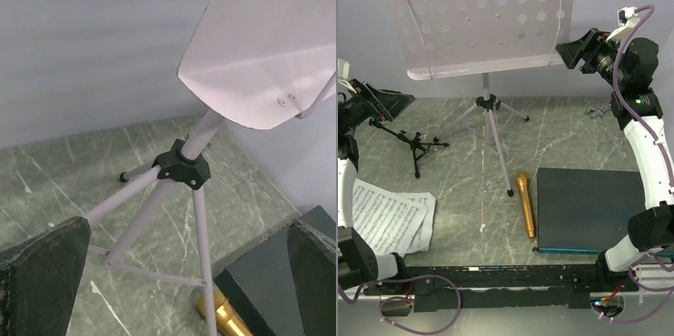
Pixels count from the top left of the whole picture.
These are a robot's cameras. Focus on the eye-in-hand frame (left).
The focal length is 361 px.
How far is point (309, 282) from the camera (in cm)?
11.8
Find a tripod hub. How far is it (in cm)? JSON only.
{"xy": [182, 165], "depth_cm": 38.3}
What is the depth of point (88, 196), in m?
0.634
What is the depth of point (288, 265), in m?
0.725
